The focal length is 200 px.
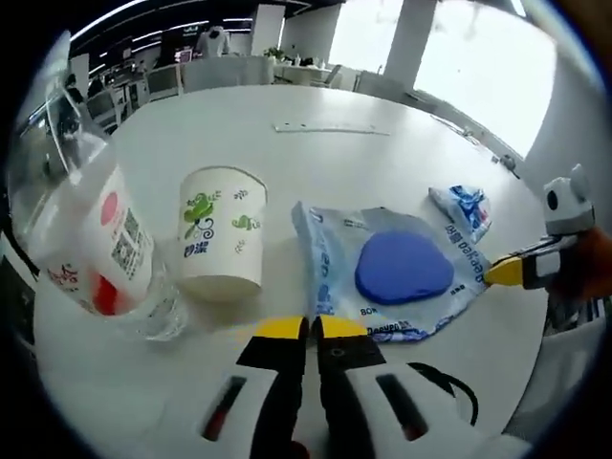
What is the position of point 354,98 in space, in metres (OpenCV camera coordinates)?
(0.188, -0.577, 0.749)

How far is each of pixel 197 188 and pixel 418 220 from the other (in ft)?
0.703

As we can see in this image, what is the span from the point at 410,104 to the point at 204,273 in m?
2.609

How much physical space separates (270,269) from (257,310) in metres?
0.036

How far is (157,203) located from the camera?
18.0 cm

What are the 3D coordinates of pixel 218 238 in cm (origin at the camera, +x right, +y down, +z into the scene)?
(-5.1, 0.6, 10.1)

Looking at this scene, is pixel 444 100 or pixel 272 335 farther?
pixel 444 100

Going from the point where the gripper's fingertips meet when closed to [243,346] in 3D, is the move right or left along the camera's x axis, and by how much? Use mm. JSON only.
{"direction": "left", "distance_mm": 43}

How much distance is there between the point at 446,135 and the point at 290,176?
0.869 m

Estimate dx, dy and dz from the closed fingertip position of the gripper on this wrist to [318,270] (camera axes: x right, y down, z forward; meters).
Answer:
(0.007, -0.021, 0.013)

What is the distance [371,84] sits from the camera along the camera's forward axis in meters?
1.778

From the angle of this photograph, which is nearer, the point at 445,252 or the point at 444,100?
the point at 445,252

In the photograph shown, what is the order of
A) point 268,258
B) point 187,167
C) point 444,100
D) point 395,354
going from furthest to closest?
point 444,100 > point 187,167 > point 268,258 > point 395,354

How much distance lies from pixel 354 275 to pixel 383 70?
136.71 inches

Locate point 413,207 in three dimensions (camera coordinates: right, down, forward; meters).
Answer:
(0.136, -0.028, 0.246)

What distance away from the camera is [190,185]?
12.0 cm

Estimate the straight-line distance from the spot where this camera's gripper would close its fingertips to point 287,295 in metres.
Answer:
0.024

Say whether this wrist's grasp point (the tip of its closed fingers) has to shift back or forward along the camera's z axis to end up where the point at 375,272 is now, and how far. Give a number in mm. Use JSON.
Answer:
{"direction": "forward", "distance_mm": 29}

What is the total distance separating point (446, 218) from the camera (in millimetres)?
242

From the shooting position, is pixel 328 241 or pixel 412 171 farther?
pixel 412 171

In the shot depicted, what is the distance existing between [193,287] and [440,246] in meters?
0.229

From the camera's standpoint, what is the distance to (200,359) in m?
0.098

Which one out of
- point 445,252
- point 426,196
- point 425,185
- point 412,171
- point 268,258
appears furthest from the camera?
point 412,171

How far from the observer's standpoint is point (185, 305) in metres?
0.120

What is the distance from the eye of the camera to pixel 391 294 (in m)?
0.142

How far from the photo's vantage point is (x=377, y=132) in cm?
43.3

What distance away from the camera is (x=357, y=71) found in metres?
2.806
